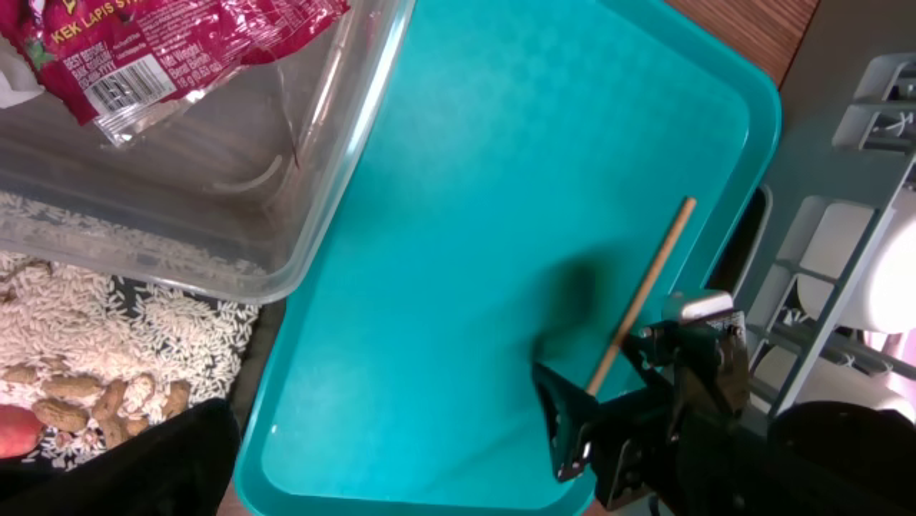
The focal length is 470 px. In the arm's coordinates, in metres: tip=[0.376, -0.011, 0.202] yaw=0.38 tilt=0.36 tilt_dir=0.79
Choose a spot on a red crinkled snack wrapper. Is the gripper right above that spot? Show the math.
Red crinkled snack wrapper: at (119, 52)
Where the gripper would land: (347, 213)
Offset right in the image ≈ -0.094 m
Offset up in the image ≈ 0.084 m
Image right, in the arm's axes = (cos(yaw), sin(yaw)) = (cos(0.38), sin(0.38)) = (0.929, 0.371)
Image up, in the arm's axes = (-sin(yaw), cos(yaw)) = (-0.371, 0.929)
Move = offset right · image right + offset up · image up = -0.094 · (0.929, 0.371) + 0.084 · (-0.371, 0.929) = (-0.118, 0.043) m
New position = tip + move = (0.376, -0.011) + (-0.118, 0.043) = (0.258, 0.032) m
Length of the move = √((-0.118)² + 0.043²) = 0.126 m
Lined up (within 0.02 m)? 0.126 ≥ 0.02, so no
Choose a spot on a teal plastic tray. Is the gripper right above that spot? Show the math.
Teal plastic tray: at (574, 112)
Where the gripper would land: (347, 213)
Offset right in the image ≈ 0.152 m
Offset up in the image ≈ 0.059 m
Image right, in the arm's axes = (cos(yaw), sin(yaw)) = (cos(0.38), sin(0.38)) = (0.929, 0.371)
Image up, in the arm's axes = (-sin(yaw), cos(yaw)) = (-0.371, 0.929)
Move = offset right · image right + offset up · image up = 0.152 · (0.929, 0.371) + 0.059 · (-0.371, 0.929) = (0.119, 0.111) m
New position = tip + move = (0.376, -0.011) + (0.119, 0.111) = (0.495, 0.100) m
Length of the move = √(0.119² + 0.111²) = 0.163 m
Lined up (within 0.02 m)? 0.163 ≥ 0.02, so no
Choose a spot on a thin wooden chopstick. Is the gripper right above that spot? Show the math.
Thin wooden chopstick: at (676, 230)
Where the gripper would land: (347, 213)
Offset right in the image ≈ 0.251 m
Offset up in the image ≈ -0.028 m
Image right, in the arm's axes = (cos(yaw), sin(yaw)) = (cos(0.38), sin(0.38)) = (0.929, 0.371)
Image up, in the arm's axes = (-sin(yaw), cos(yaw)) = (-0.371, 0.929)
Move = offset right · image right + offset up · image up = 0.251 · (0.929, 0.371) + (-0.028) · (-0.371, 0.929) = (0.244, 0.067) m
New position = tip + move = (0.376, -0.011) + (0.244, 0.067) = (0.620, 0.056) m
Length of the move = √(0.244² + 0.067²) = 0.253 m
Lined up (within 0.02 m)? 0.253 ≥ 0.02, so no
